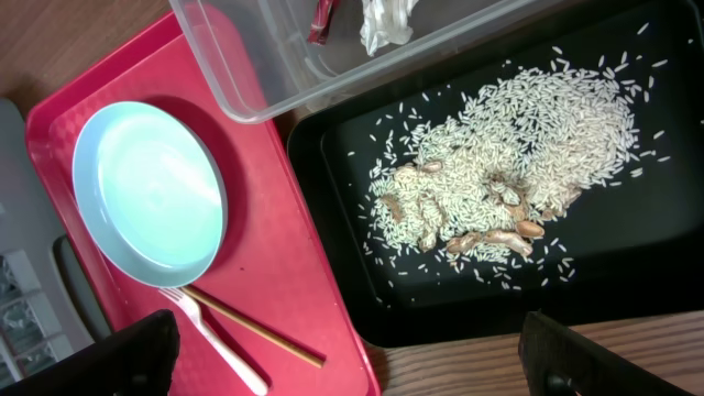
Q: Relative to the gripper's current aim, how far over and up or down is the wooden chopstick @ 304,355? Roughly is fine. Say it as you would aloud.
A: four centimetres left, twenty-one centimetres down
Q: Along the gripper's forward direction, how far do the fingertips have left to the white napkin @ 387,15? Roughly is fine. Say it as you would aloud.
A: eighteen centimetres
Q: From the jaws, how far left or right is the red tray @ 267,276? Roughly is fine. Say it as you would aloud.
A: eight centimetres left
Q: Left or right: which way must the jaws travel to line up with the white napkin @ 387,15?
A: right
